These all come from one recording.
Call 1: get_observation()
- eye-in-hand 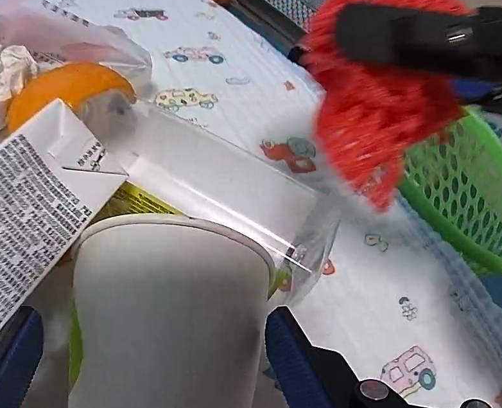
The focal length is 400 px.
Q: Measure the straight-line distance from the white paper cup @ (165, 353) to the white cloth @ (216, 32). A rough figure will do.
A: 13 in
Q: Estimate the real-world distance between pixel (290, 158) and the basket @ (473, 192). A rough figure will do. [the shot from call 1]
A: 13 in
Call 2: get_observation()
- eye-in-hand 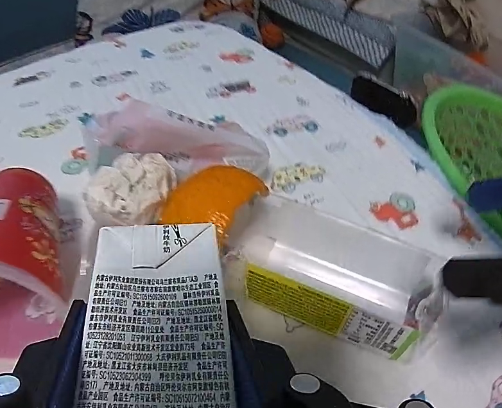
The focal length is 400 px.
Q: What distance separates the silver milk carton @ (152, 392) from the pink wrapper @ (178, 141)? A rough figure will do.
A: 7 in
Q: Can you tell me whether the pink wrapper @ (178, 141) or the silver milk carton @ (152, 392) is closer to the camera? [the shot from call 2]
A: the silver milk carton
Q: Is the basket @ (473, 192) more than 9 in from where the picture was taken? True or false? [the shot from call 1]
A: true
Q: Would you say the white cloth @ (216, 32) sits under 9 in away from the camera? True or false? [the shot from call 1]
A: false
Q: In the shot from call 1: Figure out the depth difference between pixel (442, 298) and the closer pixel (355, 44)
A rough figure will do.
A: 5 in
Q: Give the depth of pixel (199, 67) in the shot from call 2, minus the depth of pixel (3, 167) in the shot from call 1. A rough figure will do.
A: 13 in
